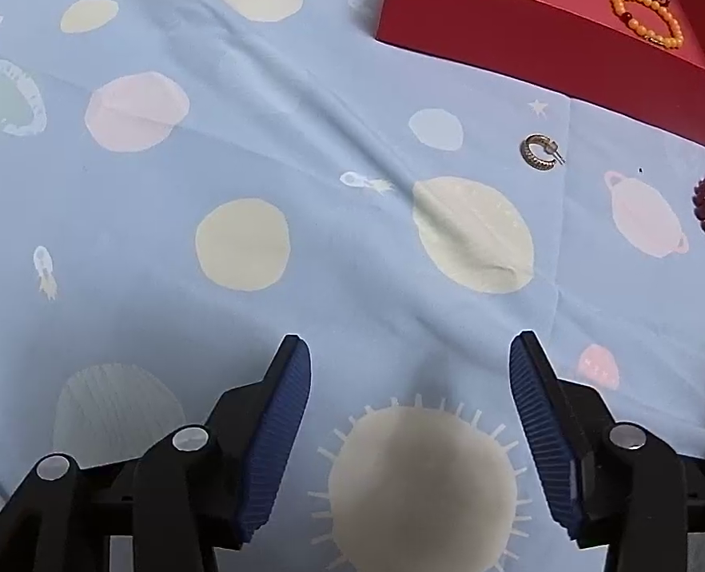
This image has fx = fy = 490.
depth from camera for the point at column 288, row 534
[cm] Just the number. 13.3
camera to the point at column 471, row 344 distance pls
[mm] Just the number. 163
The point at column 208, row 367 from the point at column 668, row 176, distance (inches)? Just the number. 8.9
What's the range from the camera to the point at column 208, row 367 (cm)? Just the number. 15.0
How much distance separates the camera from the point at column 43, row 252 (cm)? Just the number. 15.5
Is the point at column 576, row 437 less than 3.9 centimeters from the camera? No.
